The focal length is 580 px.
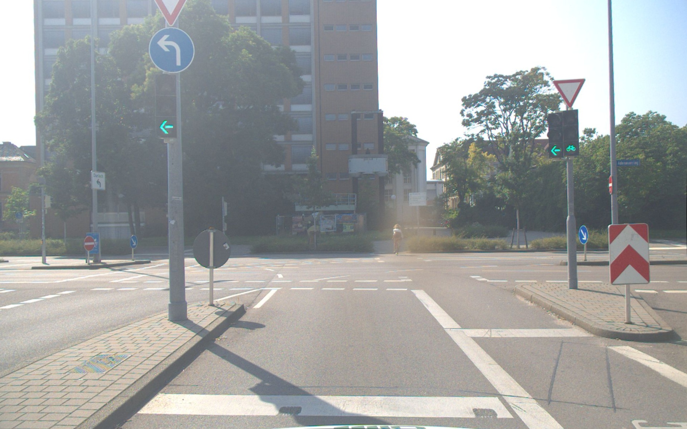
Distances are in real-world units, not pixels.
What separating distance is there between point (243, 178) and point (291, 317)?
38681mm

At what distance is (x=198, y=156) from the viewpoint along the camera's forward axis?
4991 centimetres

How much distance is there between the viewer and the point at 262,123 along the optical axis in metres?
49.6

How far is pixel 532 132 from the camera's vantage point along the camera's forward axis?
64.4 meters

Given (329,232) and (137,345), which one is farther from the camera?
(329,232)

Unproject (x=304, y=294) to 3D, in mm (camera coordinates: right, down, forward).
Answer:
(-882, 1576, 11421)

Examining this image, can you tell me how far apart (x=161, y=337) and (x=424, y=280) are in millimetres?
7951

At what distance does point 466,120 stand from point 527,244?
103 feet

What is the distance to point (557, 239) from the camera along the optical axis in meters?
32.6

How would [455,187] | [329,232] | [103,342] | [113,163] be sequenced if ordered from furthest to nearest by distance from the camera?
[455,187] > [329,232] > [113,163] > [103,342]

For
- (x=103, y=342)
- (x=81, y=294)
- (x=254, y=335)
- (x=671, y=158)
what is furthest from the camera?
(x=671, y=158)

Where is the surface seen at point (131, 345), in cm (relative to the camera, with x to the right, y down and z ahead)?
(-236, 140, 629)

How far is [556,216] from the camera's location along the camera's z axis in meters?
49.2

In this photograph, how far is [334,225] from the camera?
45025 mm

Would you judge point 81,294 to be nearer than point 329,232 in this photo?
Yes

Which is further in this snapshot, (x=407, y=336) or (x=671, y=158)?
(x=671, y=158)

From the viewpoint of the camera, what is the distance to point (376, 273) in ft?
53.4

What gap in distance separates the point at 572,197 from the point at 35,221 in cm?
5268

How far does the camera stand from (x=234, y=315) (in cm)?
841

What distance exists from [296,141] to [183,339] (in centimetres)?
6796

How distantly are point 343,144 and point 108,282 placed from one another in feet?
195

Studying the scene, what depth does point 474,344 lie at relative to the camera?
7.14 m

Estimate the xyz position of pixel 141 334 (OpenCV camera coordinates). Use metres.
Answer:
(-2.55, 1.45, 7.11)
